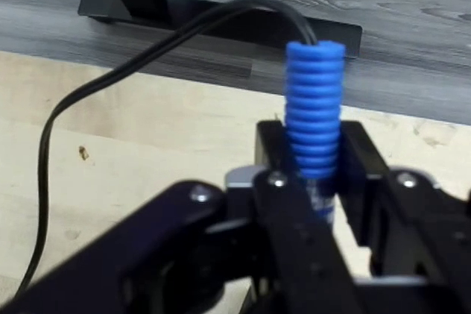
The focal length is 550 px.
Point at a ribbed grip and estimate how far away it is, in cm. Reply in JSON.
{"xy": [314, 61], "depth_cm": 15.5}
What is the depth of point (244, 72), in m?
1.30
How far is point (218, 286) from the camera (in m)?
0.12
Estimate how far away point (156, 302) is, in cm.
10.7
